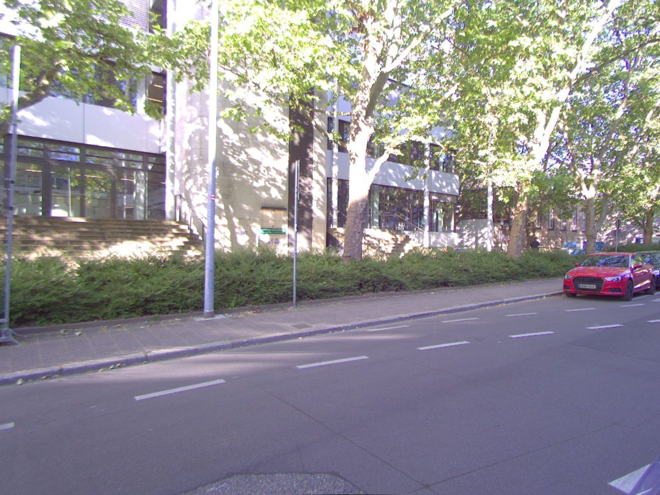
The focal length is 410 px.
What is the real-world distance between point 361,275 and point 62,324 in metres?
6.47

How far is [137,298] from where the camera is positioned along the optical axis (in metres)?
7.64

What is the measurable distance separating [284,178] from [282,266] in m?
8.58

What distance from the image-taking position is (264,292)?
30.0ft

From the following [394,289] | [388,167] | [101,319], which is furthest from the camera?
[388,167]

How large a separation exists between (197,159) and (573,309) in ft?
46.6

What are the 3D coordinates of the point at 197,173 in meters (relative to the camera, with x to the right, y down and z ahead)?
(-5.32, -2.90, 16.78)

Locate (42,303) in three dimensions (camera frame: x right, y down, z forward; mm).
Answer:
(-4565, 856, 6779)

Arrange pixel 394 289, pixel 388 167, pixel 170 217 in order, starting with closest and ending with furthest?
1. pixel 394 289
2. pixel 170 217
3. pixel 388 167

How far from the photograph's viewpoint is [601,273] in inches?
462

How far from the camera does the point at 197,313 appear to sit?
8150mm

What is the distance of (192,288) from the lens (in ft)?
28.0

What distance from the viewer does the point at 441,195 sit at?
33.0 meters

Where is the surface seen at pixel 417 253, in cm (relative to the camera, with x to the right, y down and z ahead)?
(310, 19, 1438)

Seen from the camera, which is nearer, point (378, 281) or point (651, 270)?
point (378, 281)

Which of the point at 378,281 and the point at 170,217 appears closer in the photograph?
the point at 378,281

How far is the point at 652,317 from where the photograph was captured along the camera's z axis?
27.7ft

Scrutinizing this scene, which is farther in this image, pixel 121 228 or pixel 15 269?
pixel 121 228

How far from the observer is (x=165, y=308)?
7.93 metres

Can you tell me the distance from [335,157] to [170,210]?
875 centimetres

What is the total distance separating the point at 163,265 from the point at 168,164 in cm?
844

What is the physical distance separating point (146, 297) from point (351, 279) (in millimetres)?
4886

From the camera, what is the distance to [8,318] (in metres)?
6.61
